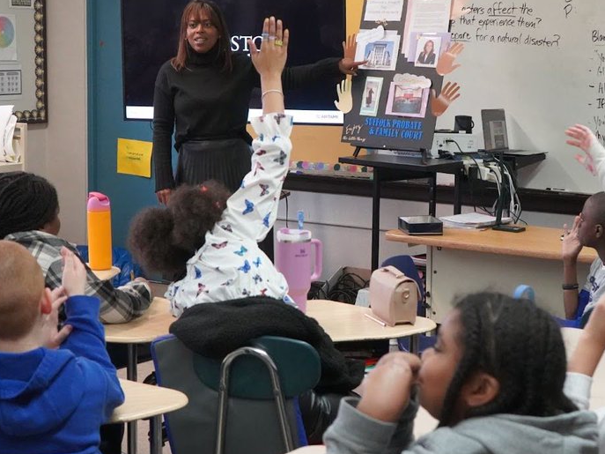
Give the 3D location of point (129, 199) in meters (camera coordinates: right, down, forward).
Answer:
(-1.08, -0.17, 7.28)

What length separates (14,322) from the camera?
7.10ft

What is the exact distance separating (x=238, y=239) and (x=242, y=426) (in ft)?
1.77

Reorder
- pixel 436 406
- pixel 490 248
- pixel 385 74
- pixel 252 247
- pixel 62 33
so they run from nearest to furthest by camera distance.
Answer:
1. pixel 436 406
2. pixel 252 247
3. pixel 490 248
4. pixel 385 74
5. pixel 62 33

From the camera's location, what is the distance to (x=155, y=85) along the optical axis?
521cm

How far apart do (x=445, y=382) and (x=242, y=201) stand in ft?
5.74

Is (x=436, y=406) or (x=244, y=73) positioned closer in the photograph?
(x=436, y=406)

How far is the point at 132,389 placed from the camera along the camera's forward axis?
2.55 metres

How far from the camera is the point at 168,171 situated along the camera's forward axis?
16.3 feet

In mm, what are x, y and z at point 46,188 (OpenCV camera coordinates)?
(-663, -101, 3034)

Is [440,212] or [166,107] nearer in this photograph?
[166,107]

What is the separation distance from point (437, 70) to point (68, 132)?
2.96m

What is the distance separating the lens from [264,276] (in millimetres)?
3152

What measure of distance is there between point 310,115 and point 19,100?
2255mm

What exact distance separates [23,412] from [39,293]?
8.8 inches

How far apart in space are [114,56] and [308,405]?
463 cm

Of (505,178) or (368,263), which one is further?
(368,263)

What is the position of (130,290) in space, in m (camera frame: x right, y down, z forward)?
(-0.49, 0.18, 3.35)

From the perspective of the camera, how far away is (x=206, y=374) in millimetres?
2864

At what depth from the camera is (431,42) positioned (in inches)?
212

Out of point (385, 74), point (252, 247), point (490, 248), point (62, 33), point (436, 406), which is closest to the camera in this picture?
point (436, 406)

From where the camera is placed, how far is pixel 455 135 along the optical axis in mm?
5668

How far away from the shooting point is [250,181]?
3.21m
